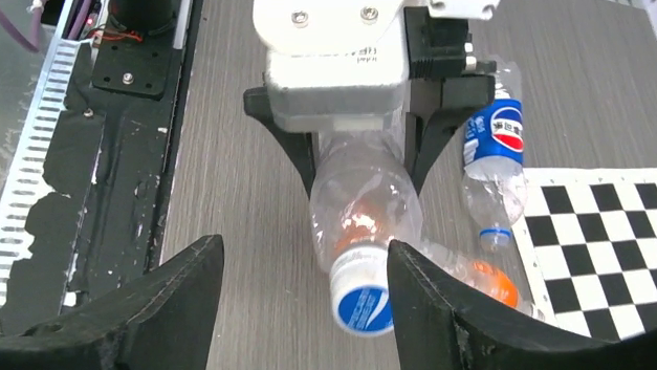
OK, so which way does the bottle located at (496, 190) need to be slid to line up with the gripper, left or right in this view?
left
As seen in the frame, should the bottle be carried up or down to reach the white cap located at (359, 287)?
down
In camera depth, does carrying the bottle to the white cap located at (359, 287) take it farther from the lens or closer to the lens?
closer
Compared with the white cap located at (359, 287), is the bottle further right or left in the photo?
right
